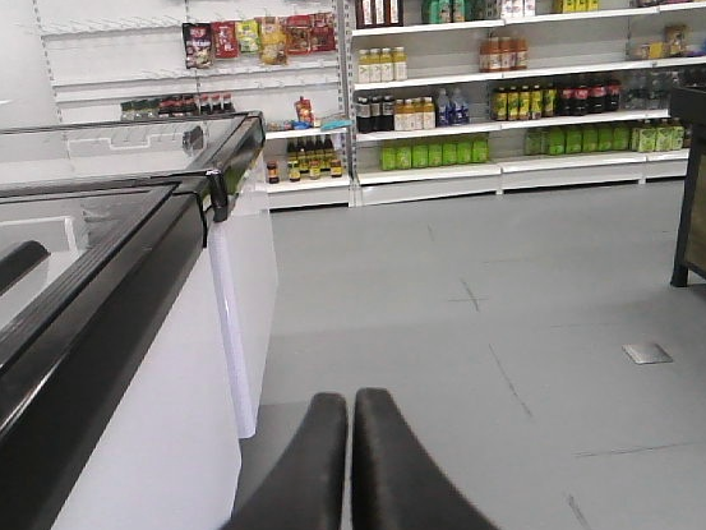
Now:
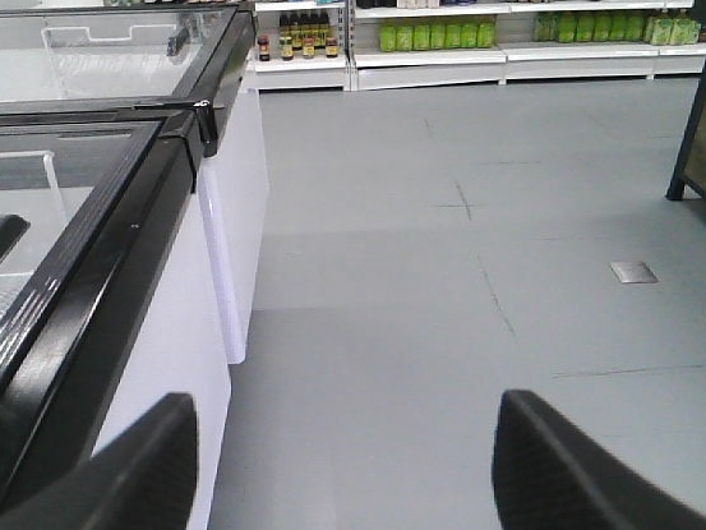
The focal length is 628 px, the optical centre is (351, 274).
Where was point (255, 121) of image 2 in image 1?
[265, 214]
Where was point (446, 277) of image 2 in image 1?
[458, 366]
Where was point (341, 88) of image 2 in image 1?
[346, 204]
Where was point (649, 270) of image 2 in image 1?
[662, 350]
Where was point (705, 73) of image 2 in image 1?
[690, 164]
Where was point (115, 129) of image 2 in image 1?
[133, 191]
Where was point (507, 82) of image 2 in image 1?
[504, 192]
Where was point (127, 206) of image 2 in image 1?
[142, 236]
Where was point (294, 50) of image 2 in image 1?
[301, 173]
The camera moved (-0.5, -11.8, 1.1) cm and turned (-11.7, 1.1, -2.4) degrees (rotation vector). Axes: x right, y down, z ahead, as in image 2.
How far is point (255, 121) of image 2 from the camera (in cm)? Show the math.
Same point in image 1: (265, 214)
Lens distortion: small
Without the rotation = (265, 214) rotated by (11.7, -1.1, 2.4) degrees = (254, 76)
Disparity in y = 76 - 121 = -45 px
Pixels from centre = 76 - 274 = -198 px
Depth = (focal length × move down - pixels from centre × move ahead) / disparity = (628 × (-11.8) - (-198) × 1.1) / (-45) = (-7410.4 - (-217.8)) / (-45) = -7192.6 / (-45) = 159.8 cm
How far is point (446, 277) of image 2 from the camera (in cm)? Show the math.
Same point in image 1: (458, 366)
Lens distortion: small
Without the rotation = (458, 366) rotated by (11.7, -1.1, 2.4) degrees = (443, 241)
Disparity in y = 241 - 277 = -36 px
Pixels from centre = 241 - 274 = -33 px
Depth = (focal length × move down - pixels from centre × move ahead) / disparity = (628 × (-11.8) - (-33) × 1.1) / (-36) = (-7410.4 - (-36.3)) / (-36) = -7374.1 / (-36) = 204.8 cm
